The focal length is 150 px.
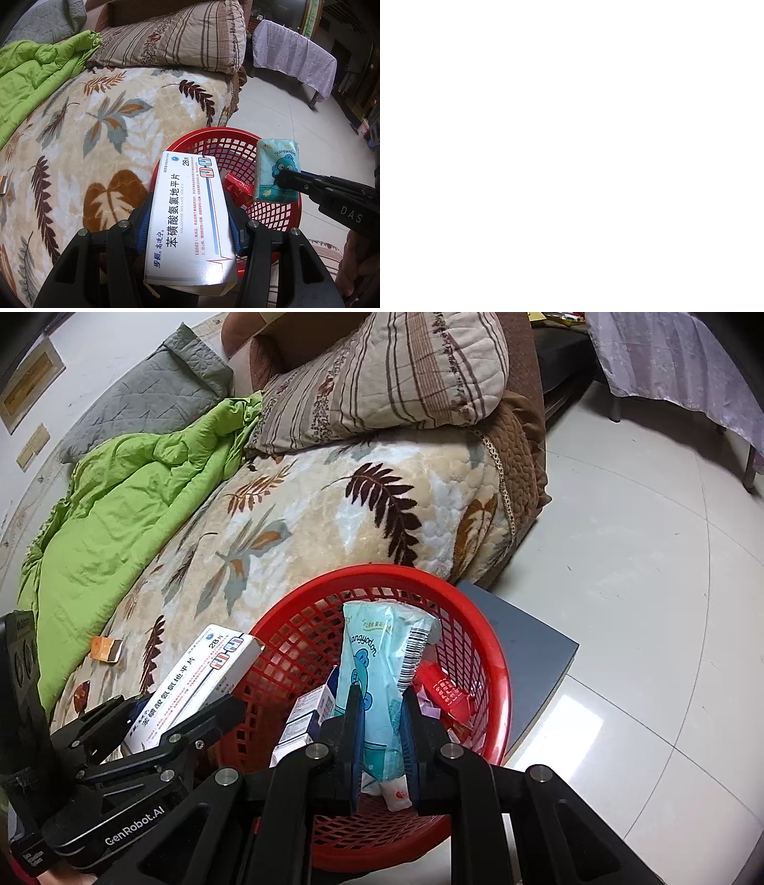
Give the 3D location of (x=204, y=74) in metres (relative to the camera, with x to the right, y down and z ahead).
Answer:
(0.041, -0.228, 0.353)

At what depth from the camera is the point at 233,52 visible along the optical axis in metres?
0.30

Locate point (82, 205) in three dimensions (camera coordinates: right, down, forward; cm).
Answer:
(-13.8, 6.1, 14.6)

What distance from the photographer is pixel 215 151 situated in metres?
0.25

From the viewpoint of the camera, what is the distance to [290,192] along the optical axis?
128 millimetres

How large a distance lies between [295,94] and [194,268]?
209.7cm

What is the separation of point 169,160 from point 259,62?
1704 millimetres

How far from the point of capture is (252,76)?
1.40m

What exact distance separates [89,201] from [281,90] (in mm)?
1928

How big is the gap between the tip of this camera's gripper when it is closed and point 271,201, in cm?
9.5

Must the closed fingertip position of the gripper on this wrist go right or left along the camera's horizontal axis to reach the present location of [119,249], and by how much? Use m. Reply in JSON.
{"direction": "left", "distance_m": 0.034}

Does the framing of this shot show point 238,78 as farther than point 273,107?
No

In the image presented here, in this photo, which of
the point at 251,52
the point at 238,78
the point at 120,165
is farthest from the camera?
the point at 251,52

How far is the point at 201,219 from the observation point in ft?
0.28

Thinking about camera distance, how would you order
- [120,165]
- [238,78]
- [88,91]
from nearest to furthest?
[120,165], [88,91], [238,78]

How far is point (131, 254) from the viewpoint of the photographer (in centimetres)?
6.1

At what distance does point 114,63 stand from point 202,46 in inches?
12.48

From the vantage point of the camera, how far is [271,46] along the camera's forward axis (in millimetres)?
1017

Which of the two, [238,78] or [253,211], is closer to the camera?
[253,211]

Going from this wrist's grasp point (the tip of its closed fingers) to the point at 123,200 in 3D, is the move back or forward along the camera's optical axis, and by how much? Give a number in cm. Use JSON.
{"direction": "forward", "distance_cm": 3.6}

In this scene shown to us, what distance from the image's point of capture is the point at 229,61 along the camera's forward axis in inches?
12.18

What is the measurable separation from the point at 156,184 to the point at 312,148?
1266mm

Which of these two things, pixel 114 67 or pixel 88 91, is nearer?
pixel 88 91

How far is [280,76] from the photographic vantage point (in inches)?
64.66

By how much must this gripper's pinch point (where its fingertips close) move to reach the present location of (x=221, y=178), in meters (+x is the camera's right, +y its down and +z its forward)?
(0.065, 0.006, 0.156)

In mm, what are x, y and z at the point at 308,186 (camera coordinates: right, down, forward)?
(112, 27, 101)

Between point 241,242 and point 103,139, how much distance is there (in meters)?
0.23
